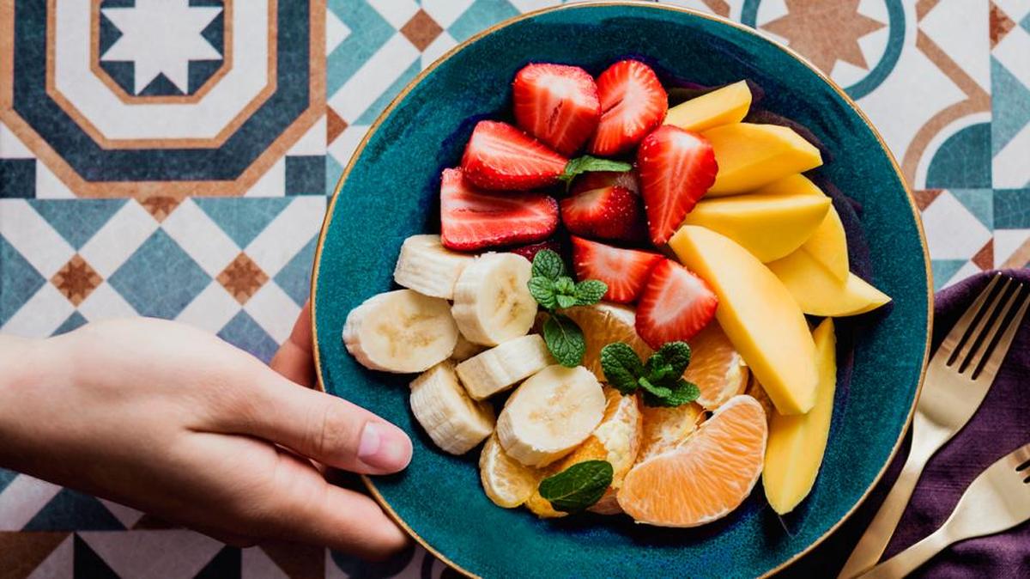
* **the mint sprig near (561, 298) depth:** 0.49 m
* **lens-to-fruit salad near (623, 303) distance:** 0.51 m
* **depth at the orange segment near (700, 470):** 0.49 m
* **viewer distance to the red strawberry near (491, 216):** 0.50 m
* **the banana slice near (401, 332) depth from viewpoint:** 0.50 m
